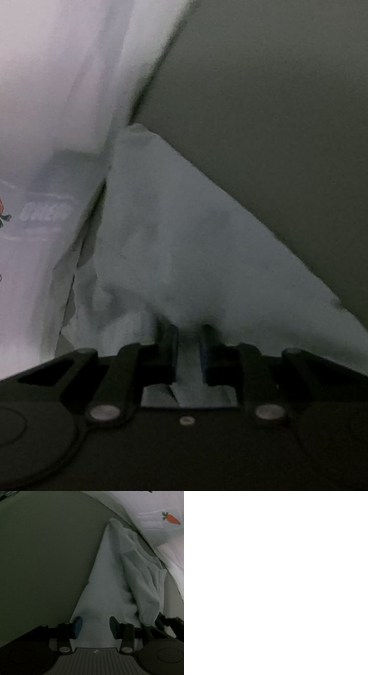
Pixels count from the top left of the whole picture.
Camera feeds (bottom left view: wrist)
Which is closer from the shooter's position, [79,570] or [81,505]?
[79,570]

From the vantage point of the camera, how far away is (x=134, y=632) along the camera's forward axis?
7.5 centimetres

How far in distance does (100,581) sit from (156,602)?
0.454 ft

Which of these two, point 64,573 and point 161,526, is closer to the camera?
point 64,573

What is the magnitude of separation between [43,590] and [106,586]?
0.10 metres

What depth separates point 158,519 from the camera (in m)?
0.27

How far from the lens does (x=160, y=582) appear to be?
281 mm

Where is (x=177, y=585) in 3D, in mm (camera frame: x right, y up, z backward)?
(527, -2, -483)

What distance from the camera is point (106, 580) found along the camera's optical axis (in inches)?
7.01

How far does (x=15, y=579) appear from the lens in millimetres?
111

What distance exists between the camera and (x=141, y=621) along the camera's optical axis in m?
0.20

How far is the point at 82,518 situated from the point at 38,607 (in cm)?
20.1

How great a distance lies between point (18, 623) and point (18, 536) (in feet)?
0.42

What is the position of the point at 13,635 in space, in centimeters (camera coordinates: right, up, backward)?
(-10.0, -6.3, -9.1)

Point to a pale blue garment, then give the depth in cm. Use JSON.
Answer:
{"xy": [110, 583], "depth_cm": 18.0}

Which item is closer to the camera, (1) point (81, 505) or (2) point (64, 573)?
(2) point (64, 573)

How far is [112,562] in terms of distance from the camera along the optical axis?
0.20m

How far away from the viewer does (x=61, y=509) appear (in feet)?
0.60
